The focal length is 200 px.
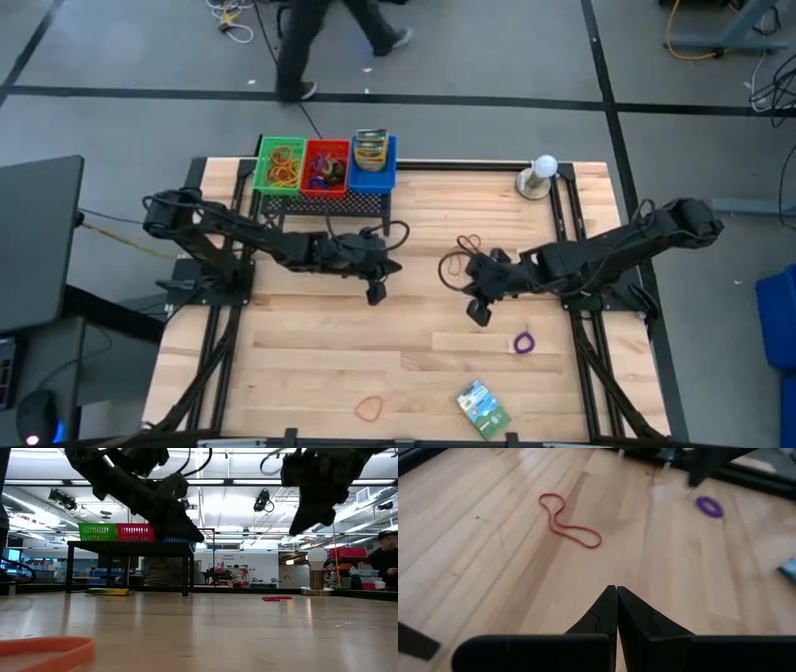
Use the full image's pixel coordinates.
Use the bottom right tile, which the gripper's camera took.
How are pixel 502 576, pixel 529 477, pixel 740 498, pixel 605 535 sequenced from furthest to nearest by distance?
pixel 740 498 > pixel 529 477 > pixel 605 535 > pixel 502 576

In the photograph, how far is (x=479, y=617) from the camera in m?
0.203

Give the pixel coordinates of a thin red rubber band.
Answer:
(558, 524)

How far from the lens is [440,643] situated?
18.4cm

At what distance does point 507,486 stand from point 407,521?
0.469 feet

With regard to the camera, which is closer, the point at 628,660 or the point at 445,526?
the point at 628,660

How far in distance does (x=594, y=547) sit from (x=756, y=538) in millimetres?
292

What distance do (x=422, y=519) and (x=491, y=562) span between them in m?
0.122

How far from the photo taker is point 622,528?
0.314 meters

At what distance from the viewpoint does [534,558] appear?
0.255m

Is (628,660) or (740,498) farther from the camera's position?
(740,498)

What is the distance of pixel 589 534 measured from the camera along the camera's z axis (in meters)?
0.295

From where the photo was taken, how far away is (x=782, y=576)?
11.92 inches

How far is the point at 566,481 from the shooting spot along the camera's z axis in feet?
1.199

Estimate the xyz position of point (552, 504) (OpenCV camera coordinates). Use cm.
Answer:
(-7.5, -9.3, 32.3)

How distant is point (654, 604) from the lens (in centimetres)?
24.2

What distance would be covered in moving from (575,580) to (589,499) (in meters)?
0.165

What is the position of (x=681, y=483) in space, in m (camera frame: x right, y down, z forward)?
(0.176, -0.167, 0.426)
